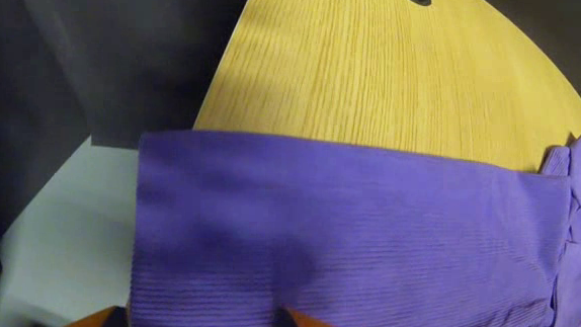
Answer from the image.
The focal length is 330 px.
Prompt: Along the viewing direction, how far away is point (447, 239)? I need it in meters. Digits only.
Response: 0.185

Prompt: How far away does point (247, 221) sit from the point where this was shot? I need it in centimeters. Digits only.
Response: 14.4

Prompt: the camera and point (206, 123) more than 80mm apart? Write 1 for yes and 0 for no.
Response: 1

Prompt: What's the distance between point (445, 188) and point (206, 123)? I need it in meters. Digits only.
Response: 0.154

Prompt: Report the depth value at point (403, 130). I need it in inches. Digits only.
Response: 7.7

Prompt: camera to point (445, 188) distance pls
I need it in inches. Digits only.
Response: 7.7

